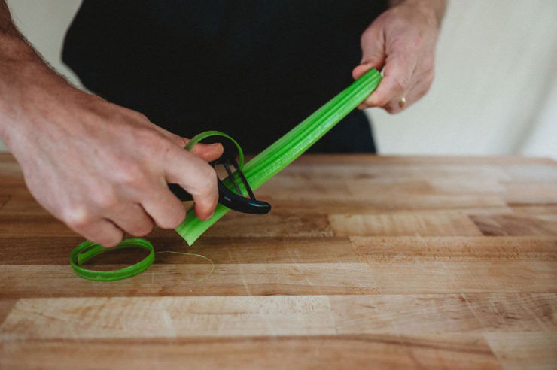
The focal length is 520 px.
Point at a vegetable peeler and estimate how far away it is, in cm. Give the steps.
Location: (231, 178)
Opposite edges: (198, 134), (253, 213)
Span in the image = sqrt((253 - 198)**2 + (213 - 134)**2) = 96 px
Real span ~ 8.0 cm
Distance = focal length * real span / span in the image = 520 * 8.0 / 96 = 43.3 cm
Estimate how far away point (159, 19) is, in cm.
63.2
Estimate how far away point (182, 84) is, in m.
0.677
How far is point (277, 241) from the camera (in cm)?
50.5
